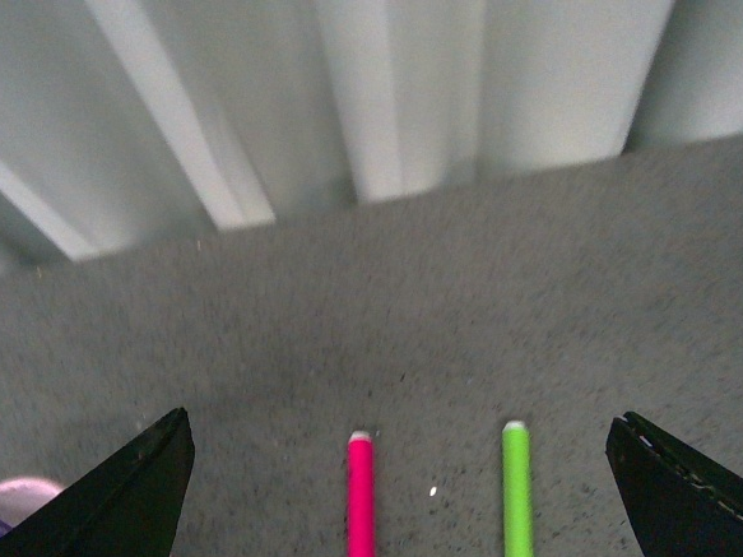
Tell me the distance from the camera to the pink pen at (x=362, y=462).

approximately 32.5 cm

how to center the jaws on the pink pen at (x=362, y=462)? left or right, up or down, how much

left 0.0 cm, down 17.6 cm

